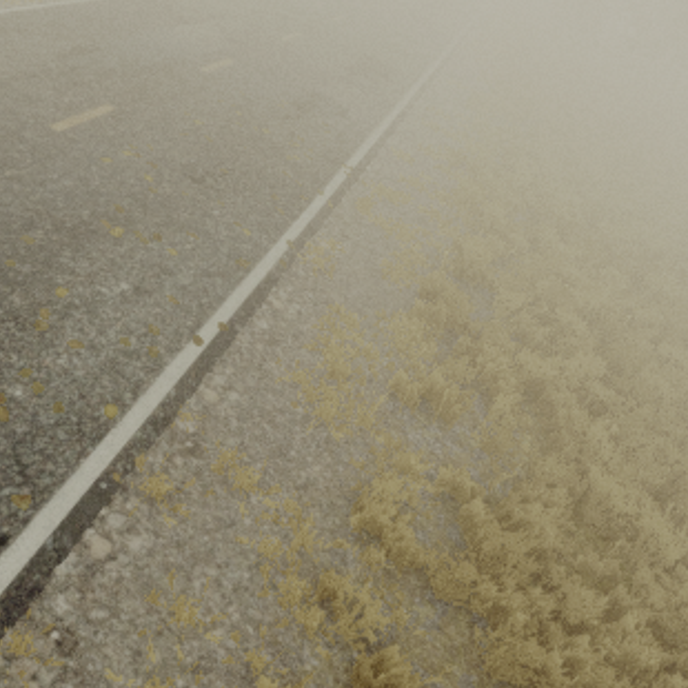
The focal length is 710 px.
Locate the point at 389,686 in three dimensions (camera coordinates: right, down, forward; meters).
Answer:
(0.28, 2.38, 5.59)

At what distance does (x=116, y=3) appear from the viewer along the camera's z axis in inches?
597

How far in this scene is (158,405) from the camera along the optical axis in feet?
21.9

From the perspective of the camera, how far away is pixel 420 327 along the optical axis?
973 cm

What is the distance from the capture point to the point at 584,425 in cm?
931

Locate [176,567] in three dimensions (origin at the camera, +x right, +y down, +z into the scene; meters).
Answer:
(-1.32, 1.67, 5.73)

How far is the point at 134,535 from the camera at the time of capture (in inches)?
225

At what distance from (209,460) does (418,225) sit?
23.9 ft

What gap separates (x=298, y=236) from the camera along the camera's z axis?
10.2 m

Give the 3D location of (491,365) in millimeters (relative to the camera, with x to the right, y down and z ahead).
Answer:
(1831, 188, 9421)

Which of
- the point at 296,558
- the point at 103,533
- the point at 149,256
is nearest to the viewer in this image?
the point at 103,533

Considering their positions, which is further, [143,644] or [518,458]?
[518,458]

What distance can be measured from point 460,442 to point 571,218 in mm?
8743

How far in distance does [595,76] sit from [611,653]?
111ft

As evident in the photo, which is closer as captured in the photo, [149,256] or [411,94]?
[149,256]

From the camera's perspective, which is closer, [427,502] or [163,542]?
[163,542]

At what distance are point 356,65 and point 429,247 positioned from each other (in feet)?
29.9

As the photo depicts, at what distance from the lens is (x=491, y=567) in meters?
7.01

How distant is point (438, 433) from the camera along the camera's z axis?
8390 mm

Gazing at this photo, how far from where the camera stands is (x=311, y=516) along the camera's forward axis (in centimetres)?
661

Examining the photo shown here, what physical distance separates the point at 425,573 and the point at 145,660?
265cm

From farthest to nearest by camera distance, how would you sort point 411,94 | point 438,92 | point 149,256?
point 438,92
point 411,94
point 149,256

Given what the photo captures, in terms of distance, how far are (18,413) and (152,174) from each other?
4.81 m
